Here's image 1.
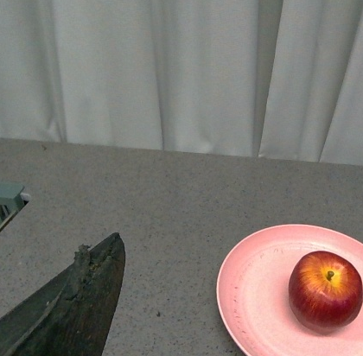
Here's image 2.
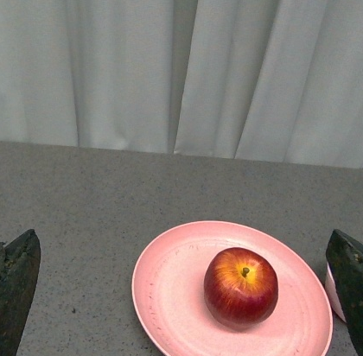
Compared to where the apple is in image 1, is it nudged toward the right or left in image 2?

left

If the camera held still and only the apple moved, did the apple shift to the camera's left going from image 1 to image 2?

yes

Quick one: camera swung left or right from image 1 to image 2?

right

